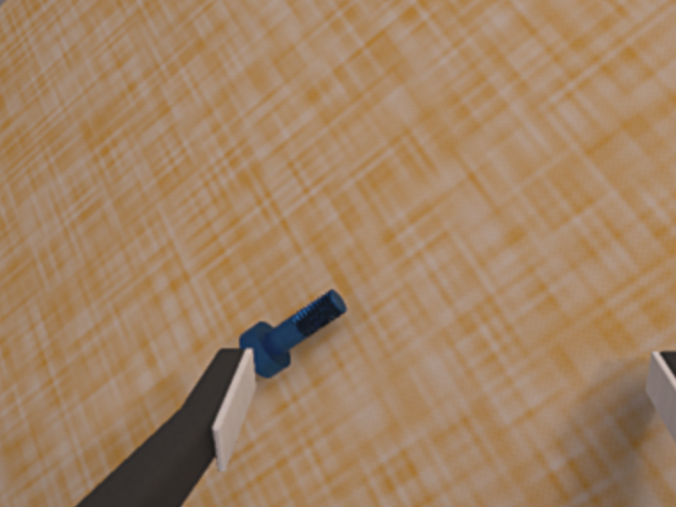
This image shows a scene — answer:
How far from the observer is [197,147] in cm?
24.0

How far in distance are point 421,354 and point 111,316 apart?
0.365ft

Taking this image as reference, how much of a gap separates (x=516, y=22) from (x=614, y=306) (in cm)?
8.6

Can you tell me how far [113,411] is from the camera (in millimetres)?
229

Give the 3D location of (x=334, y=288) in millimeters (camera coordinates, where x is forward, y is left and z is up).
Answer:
(203, 1, -10)

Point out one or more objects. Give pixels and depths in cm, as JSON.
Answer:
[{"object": "bolt", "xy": [289, 334], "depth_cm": 19.3}]

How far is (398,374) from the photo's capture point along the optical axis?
18.7cm

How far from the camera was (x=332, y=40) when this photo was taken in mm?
225

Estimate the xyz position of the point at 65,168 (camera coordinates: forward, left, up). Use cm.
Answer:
(26.7, 10.0, 3.1)

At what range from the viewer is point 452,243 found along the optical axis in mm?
189

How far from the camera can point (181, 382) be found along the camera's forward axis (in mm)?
219

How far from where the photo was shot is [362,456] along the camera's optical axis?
0.611 ft

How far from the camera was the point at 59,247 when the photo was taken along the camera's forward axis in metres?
0.258
